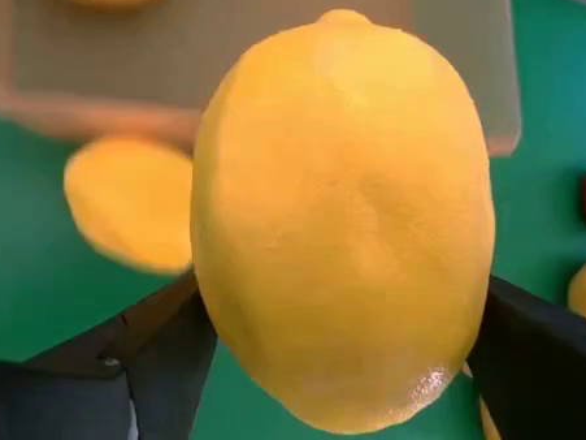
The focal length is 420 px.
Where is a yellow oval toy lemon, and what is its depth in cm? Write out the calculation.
Position in the image: (346, 219)
Endpoints: (192, 222), (494, 222)
Span in the image = 494 - 192 = 302 px
Real span ≈ 5.7 cm
Distance from the camera = focal length · real span / span in the image = 420 · 5.7 / 302 = 7.9 cm
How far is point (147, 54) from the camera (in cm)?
21.1
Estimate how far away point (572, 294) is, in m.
0.317
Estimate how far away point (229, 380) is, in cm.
21.6
